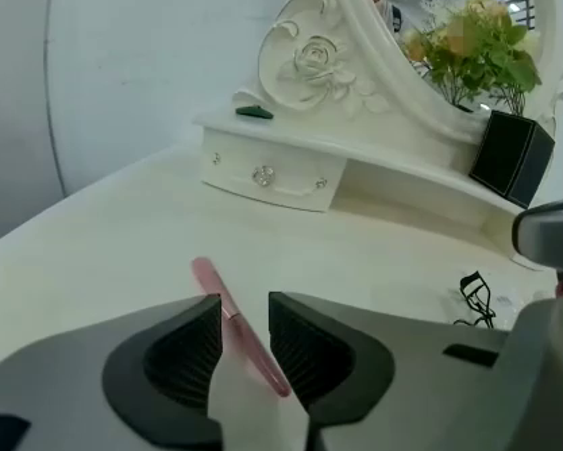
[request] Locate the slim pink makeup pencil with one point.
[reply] [235, 323]
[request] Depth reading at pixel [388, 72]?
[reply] 239 millimetres from the camera.
